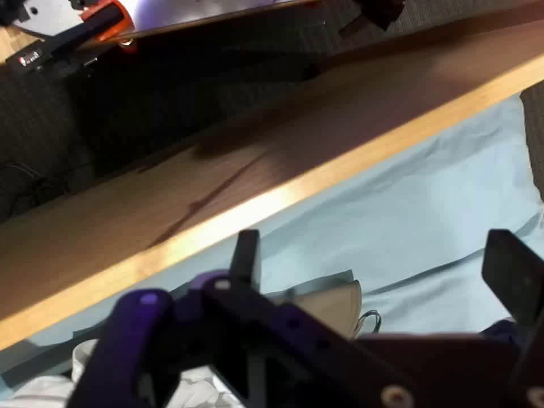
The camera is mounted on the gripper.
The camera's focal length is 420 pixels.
Is the spot at (366, 254) or the spot at (239, 76) the nearer one?
Answer:
spot at (366, 254)
Between the spot at (49, 136) and the spot at (191, 302), which is further from where the shot was taken?
Answer:
spot at (49, 136)
Give me the depth of the spot at (376, 215). (Unit: inches) Number only.
Answer:
19.0
Can you measure the spot at (239, 76) to the spot at (49, 136) in inches? Number only.
Answer:
17.9
